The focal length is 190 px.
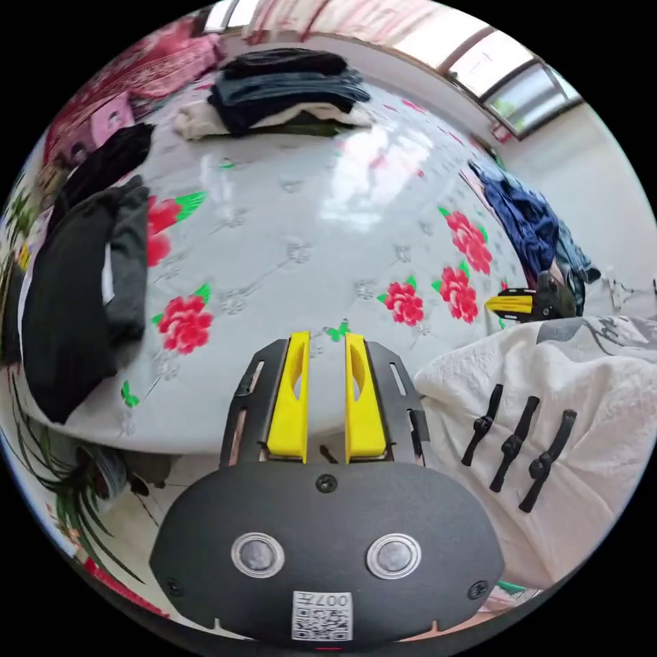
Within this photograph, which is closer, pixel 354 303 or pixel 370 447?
pixel 370 447

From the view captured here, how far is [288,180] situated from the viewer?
0.31m

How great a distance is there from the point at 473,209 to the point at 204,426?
1004mm

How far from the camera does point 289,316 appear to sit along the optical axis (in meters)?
0.28

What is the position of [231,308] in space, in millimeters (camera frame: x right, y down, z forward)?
(-143, -36, 256)

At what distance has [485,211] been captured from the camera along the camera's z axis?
0.57 meters

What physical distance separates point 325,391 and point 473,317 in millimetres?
403

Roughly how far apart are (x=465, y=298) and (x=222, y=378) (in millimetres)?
530

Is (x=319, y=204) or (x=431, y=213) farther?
(x=431, y=213)

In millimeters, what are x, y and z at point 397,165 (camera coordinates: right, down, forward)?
(202, -506, 428)

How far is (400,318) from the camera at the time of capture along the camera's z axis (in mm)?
333

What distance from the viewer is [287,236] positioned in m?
0.30

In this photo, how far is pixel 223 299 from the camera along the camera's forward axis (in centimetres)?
25.4

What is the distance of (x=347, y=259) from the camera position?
322 mm

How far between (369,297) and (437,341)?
0.17 meters

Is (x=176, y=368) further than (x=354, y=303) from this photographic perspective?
No

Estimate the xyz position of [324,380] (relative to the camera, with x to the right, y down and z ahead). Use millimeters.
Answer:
(-8, 66, 271)

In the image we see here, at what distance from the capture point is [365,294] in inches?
12.64

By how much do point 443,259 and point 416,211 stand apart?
0.465 ft

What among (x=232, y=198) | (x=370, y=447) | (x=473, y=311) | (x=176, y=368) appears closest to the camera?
(x=370, y=447)

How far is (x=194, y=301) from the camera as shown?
241 millimetres

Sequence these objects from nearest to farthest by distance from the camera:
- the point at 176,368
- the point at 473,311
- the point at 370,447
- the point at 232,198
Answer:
1. the point at 370,447
2. the point at 176,368
3. the point at 232,198
4. the point at 473,311

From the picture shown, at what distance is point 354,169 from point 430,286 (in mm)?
342
